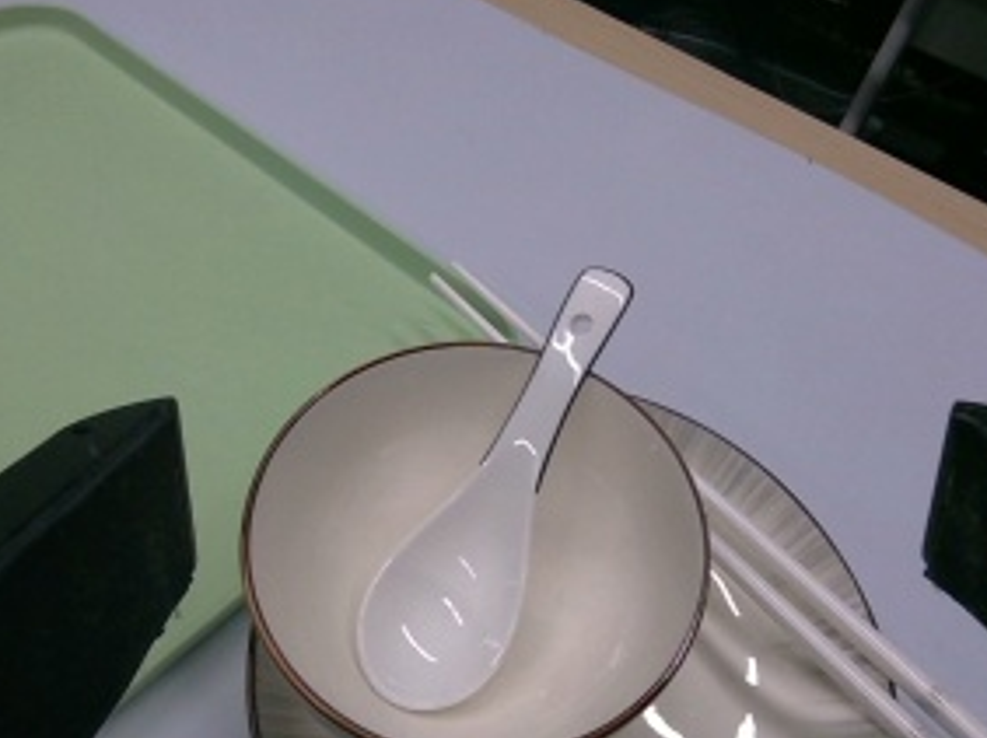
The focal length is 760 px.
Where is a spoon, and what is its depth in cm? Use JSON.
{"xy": [446, 596], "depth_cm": 21.5}
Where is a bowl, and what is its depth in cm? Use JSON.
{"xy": [383, 442], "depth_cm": 22.5}
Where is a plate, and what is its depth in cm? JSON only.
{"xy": [754, 729], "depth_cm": 22.4}
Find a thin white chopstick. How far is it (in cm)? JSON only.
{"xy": [974, 736], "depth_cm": 21.0}
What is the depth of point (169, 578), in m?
0.08
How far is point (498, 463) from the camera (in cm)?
21.8
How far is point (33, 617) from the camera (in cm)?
6.0
